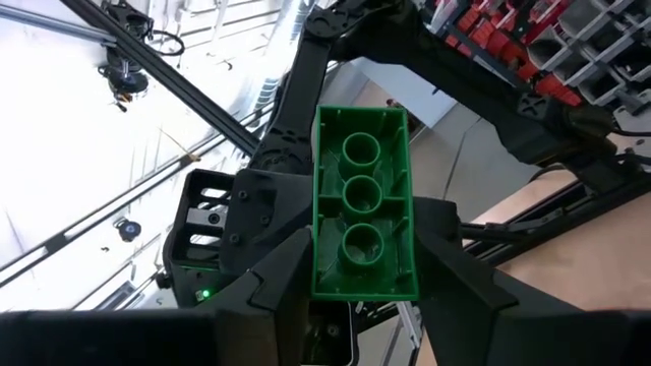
Estimate depth: pixel (x=66, y=254).
10.1 feet

Is it pixel (x=30, y=65) or pixel (x=442, y=67) that's farther from the camera?
pixel (x=30, y=65)

What distance is pixel (x=419, y=352) from the camera at?
1.8 feet

Find the depth of pixel (x=75, y=51).
7.3 feet

If I'm looking through this camera, how far away is pixel (x=61, y=235)?
9.6 feet

Work out how far pixel (x=489, y=243) is from the camera's viewpoint.
1.8 feet

